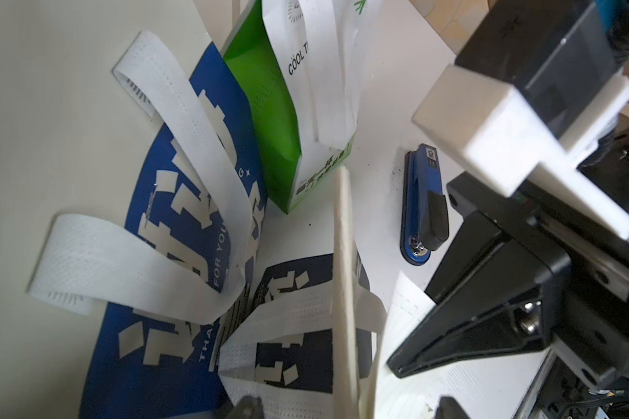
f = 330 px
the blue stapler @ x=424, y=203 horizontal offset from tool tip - 90 mm to the right
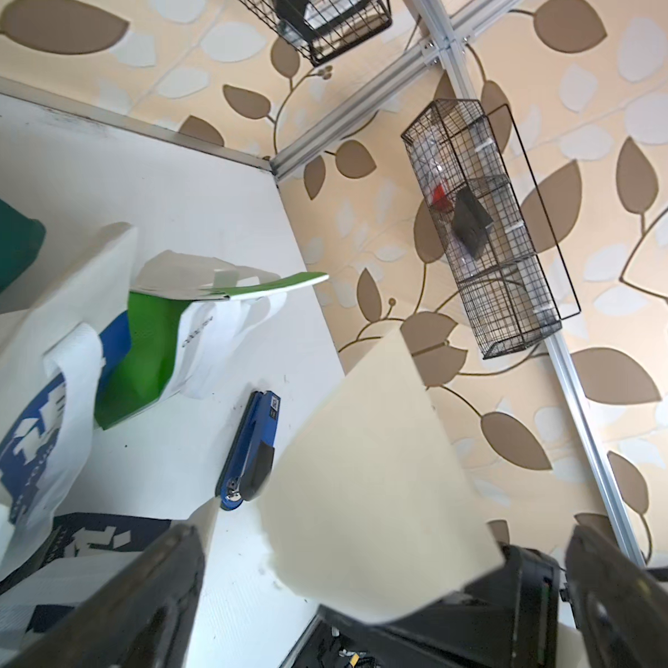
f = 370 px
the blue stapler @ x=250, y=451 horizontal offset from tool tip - 176 mm to the left
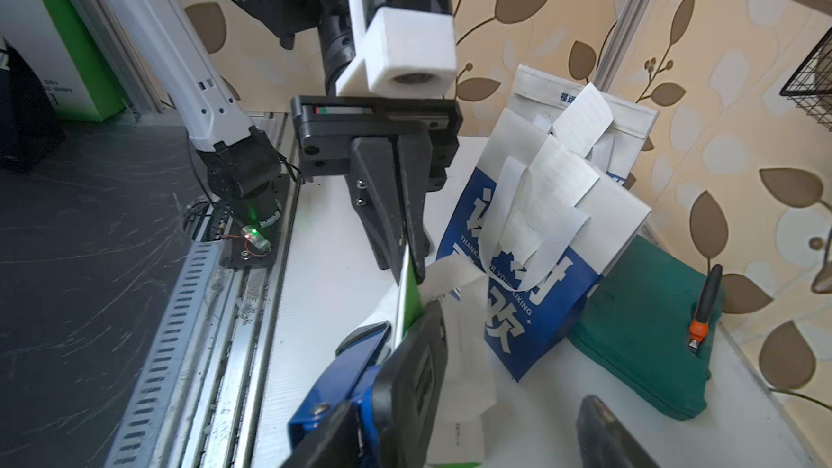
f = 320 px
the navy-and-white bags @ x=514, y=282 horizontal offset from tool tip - 65 mm to the right
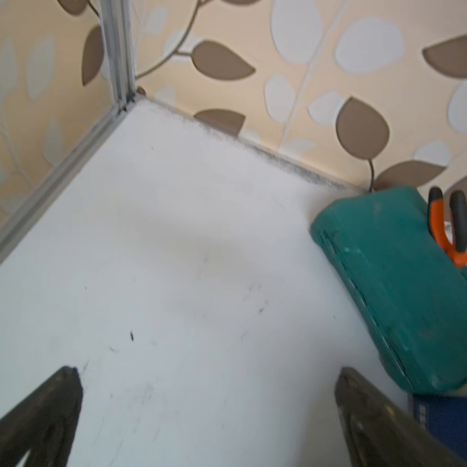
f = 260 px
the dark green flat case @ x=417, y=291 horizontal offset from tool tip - 263 mm to the right
